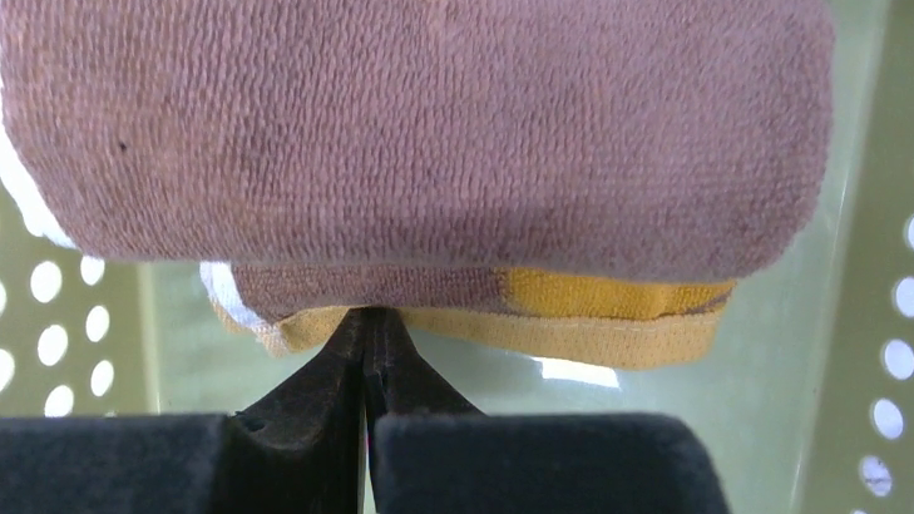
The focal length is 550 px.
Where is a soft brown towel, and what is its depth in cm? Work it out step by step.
Location: (347, 105)
Endpoints: (5, 114), (829, 114)
Size in the image = 829 - 5 = 824 px
Physical size ≈ 12.5 cm
Distance from the camera = focal length * physical size / size in the image = 550 * 12.5 / 824 = 8.3 cm
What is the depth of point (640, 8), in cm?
8.6
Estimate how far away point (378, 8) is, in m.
0.084
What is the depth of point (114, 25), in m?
0.079
